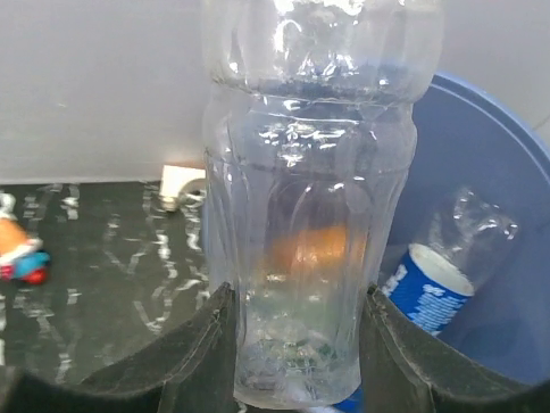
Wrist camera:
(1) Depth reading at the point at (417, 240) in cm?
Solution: 41.9 cm
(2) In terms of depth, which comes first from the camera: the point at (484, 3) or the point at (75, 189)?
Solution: the point at (484, 3)
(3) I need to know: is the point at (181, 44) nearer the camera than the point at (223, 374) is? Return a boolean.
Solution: false
